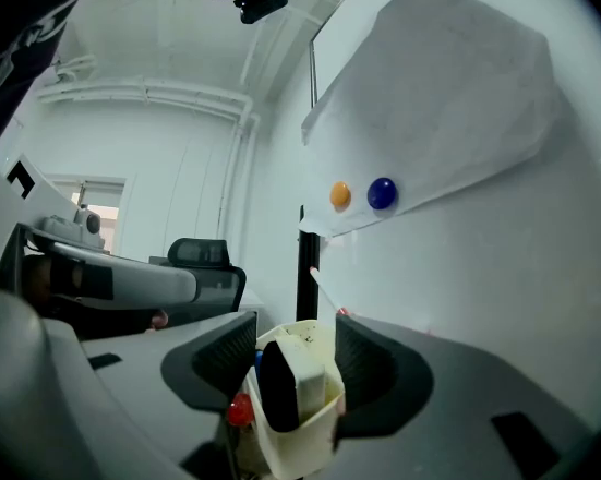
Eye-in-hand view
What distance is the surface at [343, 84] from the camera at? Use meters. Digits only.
0.164
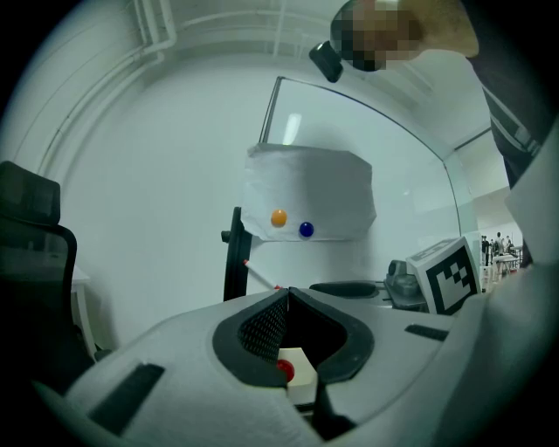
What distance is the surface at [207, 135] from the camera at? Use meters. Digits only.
0.273
